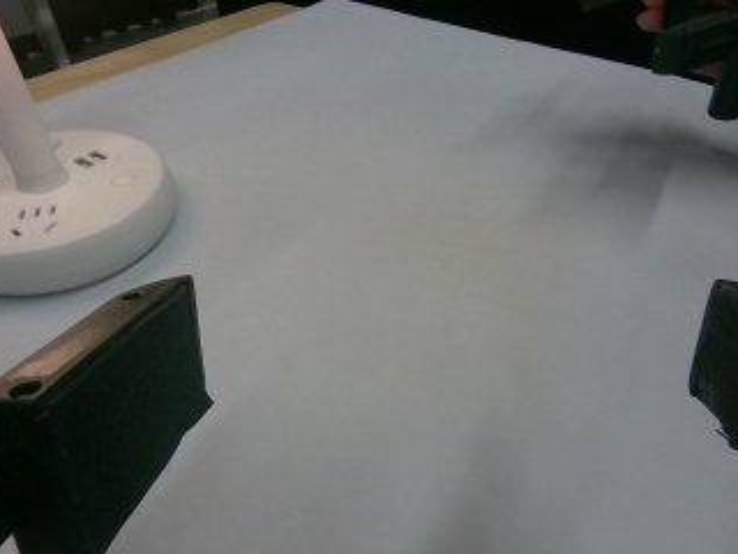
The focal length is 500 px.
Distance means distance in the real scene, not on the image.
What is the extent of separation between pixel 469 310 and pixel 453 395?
5.2cm

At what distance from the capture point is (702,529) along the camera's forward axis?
0.17m

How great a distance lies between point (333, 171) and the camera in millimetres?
338

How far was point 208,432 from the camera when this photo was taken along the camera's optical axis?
198 millimetres

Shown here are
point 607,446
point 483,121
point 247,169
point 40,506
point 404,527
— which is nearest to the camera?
point 40,506

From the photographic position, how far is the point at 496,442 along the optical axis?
0.646 ft

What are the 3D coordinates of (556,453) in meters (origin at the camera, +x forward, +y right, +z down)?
(0.193, 0.074, 0.070)

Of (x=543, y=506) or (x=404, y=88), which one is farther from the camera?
(x=404, y=88)

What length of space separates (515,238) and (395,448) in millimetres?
151

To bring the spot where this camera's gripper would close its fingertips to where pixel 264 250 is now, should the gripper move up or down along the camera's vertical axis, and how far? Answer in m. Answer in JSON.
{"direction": "up", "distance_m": 0.022}

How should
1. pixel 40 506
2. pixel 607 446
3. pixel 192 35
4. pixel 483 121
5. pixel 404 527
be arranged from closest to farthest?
pixel 40 506 < pixel 404 527 < pixel 607 446 < pixel 483 121 < pixel 192 35

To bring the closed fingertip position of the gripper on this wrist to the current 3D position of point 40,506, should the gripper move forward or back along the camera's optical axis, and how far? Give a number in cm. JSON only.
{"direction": "back", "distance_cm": 4.9}

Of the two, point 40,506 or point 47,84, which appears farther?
point 47,84

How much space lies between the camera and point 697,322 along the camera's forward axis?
0.802 feet

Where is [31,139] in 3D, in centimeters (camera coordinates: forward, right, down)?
(24.4, -15.9, -6.5)

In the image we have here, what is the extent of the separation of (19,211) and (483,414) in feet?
0.77

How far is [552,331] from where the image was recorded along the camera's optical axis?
0.24m

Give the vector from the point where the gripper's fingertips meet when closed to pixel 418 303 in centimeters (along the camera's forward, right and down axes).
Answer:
(13.8, 0.9, 0.6)

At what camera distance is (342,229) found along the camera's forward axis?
0.29 meters

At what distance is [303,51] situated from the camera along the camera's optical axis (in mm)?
494

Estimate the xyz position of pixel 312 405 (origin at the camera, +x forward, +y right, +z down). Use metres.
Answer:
(0.208, -0.023, 0.053)

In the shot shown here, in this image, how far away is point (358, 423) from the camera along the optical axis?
20.2cm

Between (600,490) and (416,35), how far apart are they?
503 millimetres

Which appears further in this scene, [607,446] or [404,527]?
[607,446]

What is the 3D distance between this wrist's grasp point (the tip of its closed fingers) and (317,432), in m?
0.11

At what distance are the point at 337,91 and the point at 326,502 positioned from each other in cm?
34.8

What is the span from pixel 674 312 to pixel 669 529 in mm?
117
